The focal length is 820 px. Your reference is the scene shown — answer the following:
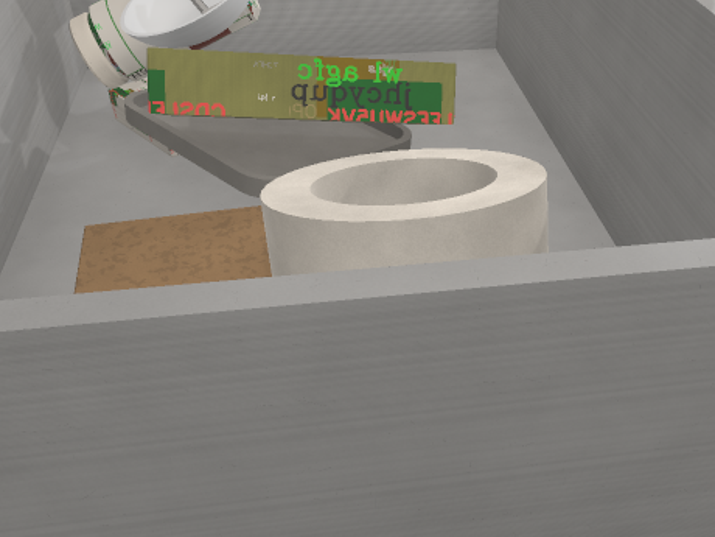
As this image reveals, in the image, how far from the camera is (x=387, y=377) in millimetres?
221

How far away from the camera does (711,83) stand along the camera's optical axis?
0.373 m

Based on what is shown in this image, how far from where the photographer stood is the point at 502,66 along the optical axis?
0.753 m

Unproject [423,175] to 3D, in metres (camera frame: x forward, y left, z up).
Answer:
(0.371, -0.030, 0.042)

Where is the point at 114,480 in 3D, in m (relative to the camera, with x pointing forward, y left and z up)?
(0.233, 0.067, -0.059)

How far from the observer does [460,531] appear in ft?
0.865

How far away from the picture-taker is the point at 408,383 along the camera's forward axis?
0.223 meters

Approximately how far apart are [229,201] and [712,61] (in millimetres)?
326

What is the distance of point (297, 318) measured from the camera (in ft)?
0.677

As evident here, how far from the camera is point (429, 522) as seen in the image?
259 mm

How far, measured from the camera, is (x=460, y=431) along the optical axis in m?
0.236
